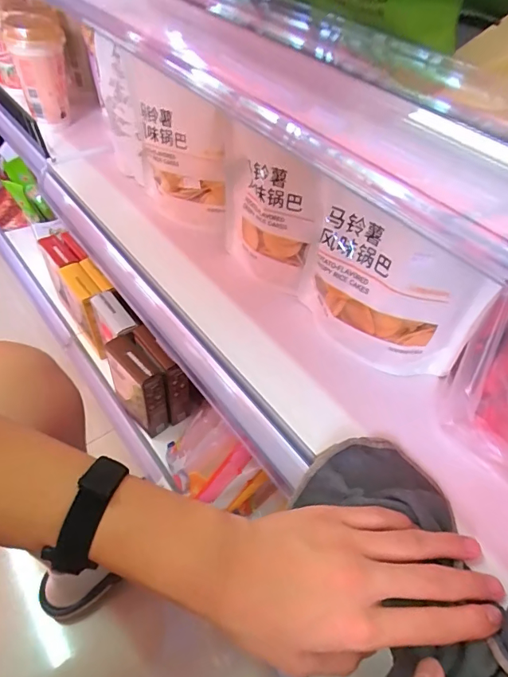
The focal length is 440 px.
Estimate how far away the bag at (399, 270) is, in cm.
38.9
